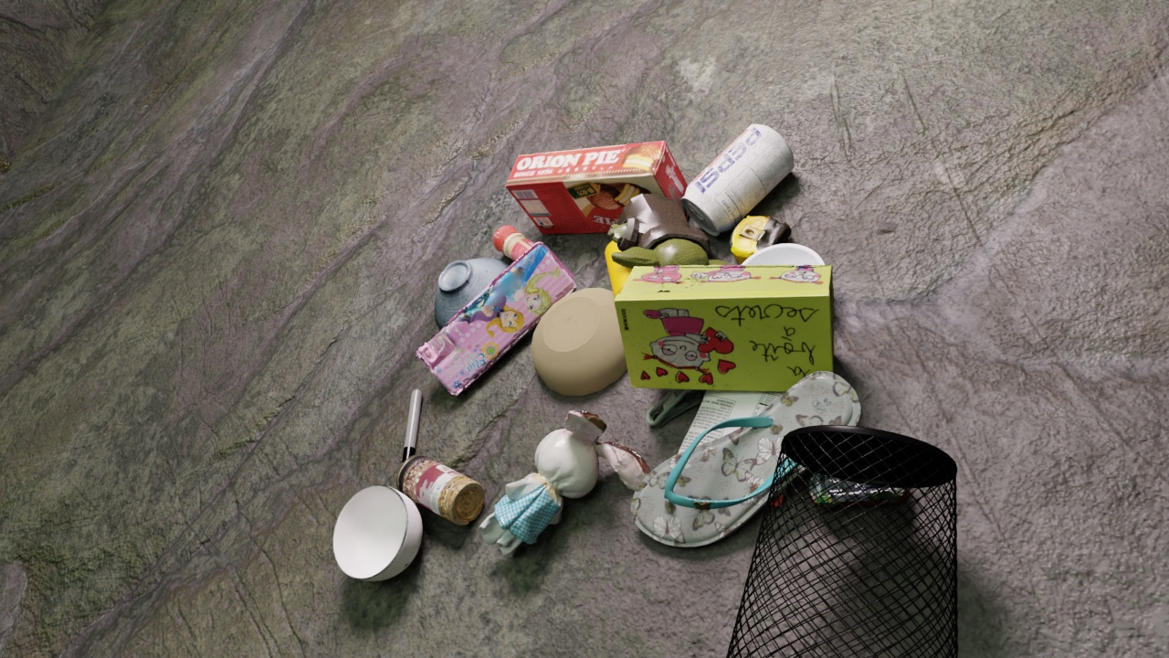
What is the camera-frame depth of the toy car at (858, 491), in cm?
80.8
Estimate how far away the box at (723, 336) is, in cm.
89.4
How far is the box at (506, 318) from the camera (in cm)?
112.5
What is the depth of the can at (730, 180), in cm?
106.2
